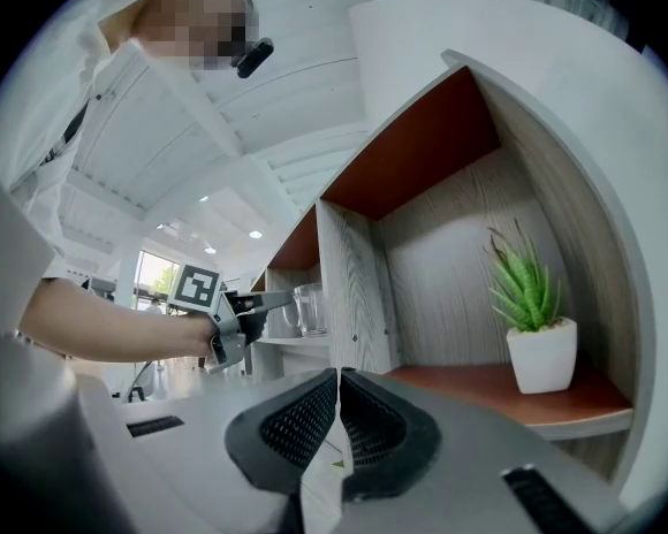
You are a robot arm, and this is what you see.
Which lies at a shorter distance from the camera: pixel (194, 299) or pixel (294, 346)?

pixel (194, 299)

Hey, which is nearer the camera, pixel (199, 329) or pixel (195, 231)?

pixel (199, 329)

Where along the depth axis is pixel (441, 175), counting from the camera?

216 mm

